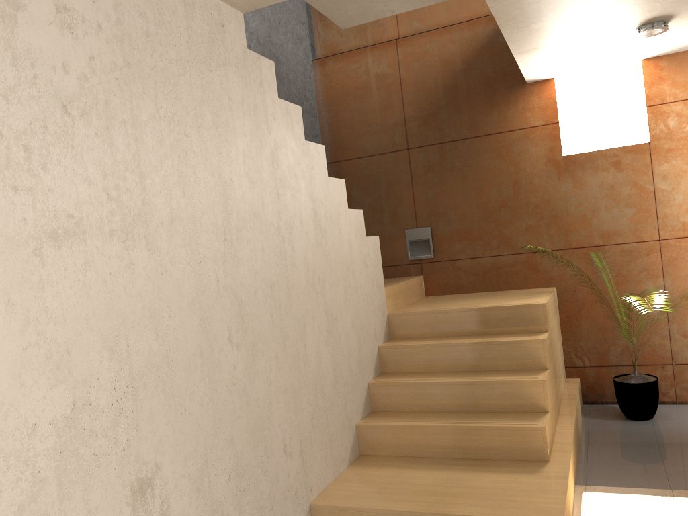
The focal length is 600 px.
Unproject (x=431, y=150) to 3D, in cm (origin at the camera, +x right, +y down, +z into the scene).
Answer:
(73, -90, 497)

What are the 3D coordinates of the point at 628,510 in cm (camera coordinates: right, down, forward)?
(134, 119, 280)

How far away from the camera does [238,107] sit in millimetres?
2620

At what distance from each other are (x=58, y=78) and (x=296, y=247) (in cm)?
147

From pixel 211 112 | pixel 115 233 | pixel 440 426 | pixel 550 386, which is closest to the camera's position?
pixel 115 233

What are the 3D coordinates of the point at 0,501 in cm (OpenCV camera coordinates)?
(-83, 59, 145)

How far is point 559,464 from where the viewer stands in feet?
9.81

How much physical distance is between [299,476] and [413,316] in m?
1.57

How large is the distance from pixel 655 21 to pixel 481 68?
147cm

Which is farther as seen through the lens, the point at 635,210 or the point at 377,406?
the point at 635,210

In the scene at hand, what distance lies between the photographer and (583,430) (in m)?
4.04

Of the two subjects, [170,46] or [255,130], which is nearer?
[170,46]

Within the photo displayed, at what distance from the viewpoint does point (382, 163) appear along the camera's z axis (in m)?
5.14

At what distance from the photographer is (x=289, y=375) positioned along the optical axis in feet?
9.19

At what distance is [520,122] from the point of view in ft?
15.3

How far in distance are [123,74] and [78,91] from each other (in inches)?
8.8

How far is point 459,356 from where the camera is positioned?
3700 millimetres

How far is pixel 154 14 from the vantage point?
216 centimetres

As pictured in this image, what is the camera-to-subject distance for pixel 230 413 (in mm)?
2340

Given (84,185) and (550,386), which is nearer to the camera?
(84,185)

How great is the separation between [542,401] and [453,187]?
7.02 feet

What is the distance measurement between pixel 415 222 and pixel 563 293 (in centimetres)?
131

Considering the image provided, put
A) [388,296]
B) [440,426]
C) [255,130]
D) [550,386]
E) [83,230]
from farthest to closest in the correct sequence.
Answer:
[388,296] > [550,386] > [440,426] > [255,130] > [83,230]
